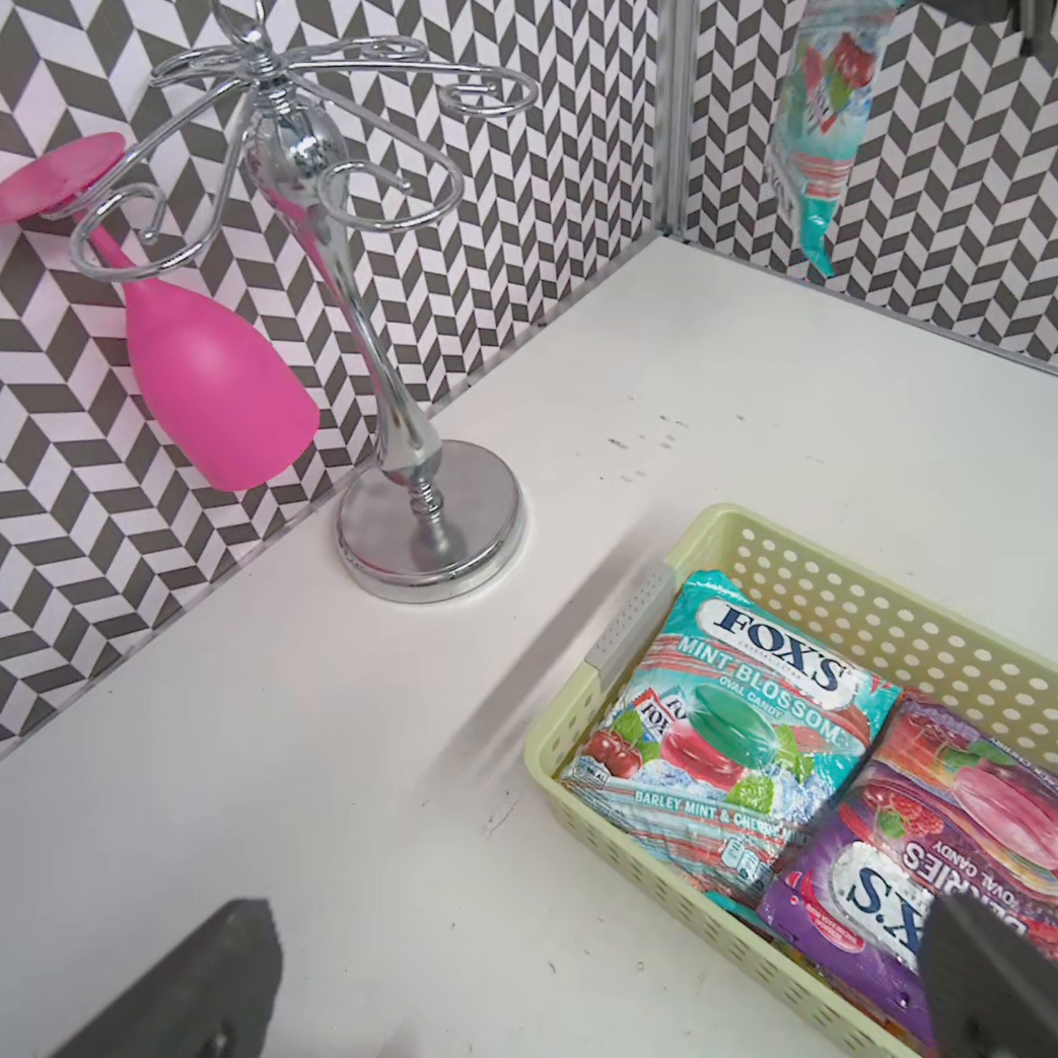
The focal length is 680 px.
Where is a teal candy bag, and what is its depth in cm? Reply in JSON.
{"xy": [855, 7], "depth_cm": 40.7}
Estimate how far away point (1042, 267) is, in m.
0.638
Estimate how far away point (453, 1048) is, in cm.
33.6
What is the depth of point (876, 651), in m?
0.420
